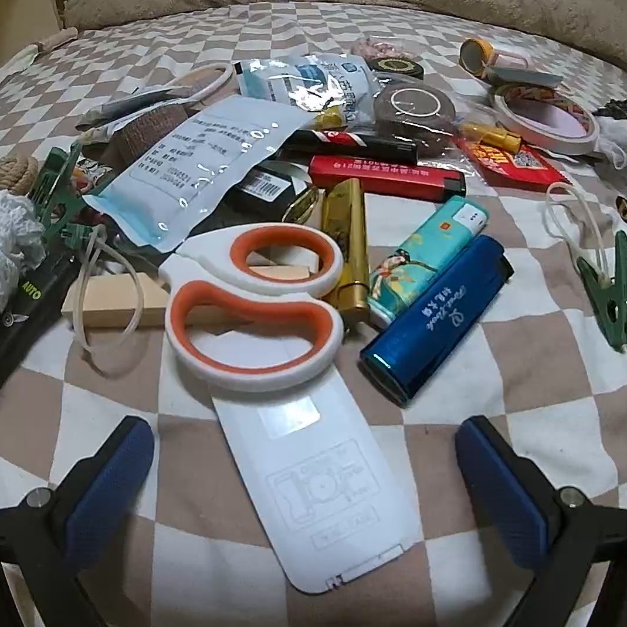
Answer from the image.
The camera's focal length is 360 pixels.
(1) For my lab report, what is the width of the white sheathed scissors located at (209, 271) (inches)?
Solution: 2.0in
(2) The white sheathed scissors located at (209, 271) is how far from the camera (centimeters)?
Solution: 11.6cm
